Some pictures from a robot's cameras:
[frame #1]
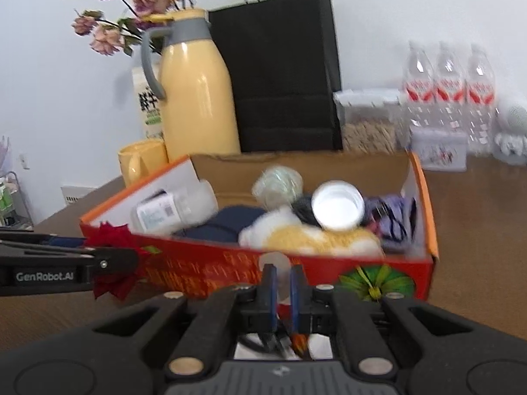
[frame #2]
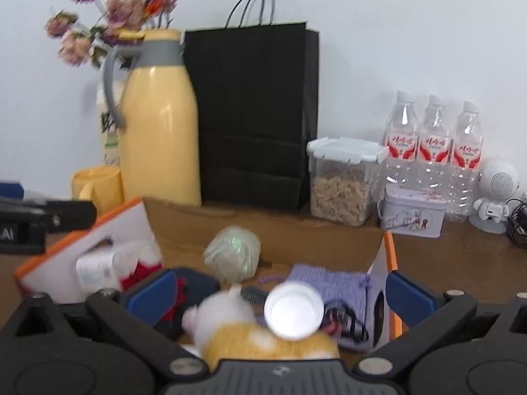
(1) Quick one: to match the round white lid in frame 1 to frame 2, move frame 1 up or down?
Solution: down
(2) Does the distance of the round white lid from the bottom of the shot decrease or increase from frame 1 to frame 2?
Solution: decrease
